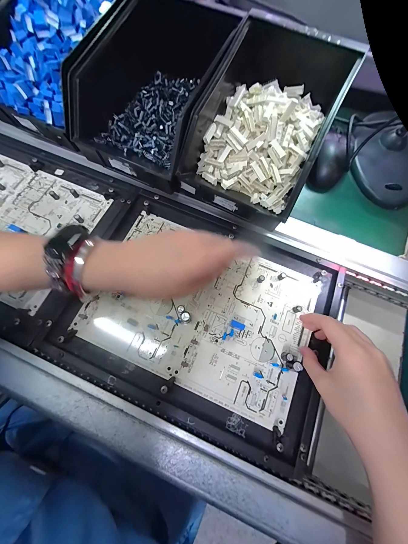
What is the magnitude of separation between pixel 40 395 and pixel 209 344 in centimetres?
19.7

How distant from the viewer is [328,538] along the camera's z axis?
0.208m

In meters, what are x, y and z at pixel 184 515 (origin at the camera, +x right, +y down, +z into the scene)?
(-0.032, 0.390, 0.341)

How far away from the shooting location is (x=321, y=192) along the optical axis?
345 mm

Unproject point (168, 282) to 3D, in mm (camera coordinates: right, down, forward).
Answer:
(-31, 10, 190)

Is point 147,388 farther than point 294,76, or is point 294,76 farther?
point 294,76

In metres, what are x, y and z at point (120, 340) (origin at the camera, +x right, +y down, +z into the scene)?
(-0.106, 0.087, 0.270)

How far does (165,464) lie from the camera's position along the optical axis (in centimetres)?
22.0

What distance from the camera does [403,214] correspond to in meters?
0.330

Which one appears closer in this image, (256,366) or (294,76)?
(256,366)

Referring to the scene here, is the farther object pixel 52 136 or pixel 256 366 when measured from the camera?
pixel 52 136

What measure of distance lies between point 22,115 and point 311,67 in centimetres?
40.8

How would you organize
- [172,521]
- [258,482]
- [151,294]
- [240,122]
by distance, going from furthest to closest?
[172,521] > [240,122] > [258,482] > [151,294]

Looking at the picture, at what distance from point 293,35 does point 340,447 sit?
593 mm

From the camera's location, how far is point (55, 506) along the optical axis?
7.42 inches

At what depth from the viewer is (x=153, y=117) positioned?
339 mm

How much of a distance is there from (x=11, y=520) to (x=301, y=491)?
261mm

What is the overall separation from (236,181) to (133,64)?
23.7 centimetres

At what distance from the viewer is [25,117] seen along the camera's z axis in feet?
0.971

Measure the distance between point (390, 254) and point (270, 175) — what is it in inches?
8.56

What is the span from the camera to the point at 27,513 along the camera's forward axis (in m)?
0.172

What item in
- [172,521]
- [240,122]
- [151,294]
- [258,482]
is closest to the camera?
[151,294]

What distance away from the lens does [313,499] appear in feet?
0.728
